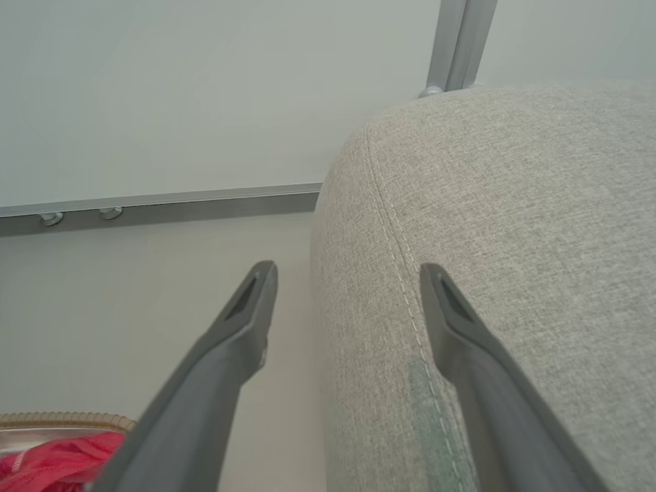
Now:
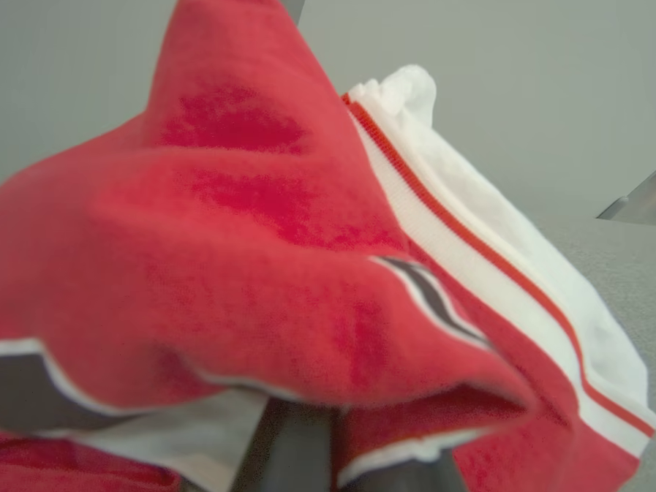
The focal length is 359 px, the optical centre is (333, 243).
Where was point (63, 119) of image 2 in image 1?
[323, 95]
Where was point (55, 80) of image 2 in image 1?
[320, 65]
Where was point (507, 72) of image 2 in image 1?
out of view
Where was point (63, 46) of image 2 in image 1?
[327, 37]
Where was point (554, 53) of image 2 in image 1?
out of view
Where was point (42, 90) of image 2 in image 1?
[312, 75]
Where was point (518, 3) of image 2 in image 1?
out of view
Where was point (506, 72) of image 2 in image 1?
out of view
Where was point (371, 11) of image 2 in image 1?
out of view
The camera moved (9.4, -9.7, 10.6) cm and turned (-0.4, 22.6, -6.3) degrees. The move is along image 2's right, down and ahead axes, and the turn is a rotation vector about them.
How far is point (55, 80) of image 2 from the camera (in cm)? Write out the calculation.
In image 1: (320, 65)
Lens distortion: too large to triangulate
Depth by eye ≈ 33.7 cm
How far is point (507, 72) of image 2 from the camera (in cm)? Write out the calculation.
In image 1: out of view, so can't triangulate
Depth by eye ≈ 49.1 cm
